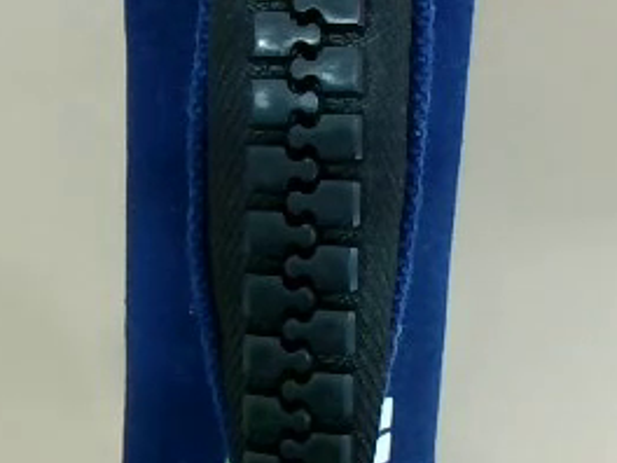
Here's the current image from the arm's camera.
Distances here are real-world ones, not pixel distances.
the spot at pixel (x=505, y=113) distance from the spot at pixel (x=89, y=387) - 23.9 cm
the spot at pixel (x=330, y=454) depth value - 9.4 cm
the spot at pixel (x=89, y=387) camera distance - 39.5 cm
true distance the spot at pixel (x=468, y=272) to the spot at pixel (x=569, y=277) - 5.7 cm
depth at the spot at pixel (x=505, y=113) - 39.7 cm
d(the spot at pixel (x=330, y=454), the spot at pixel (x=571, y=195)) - 34.9 cm
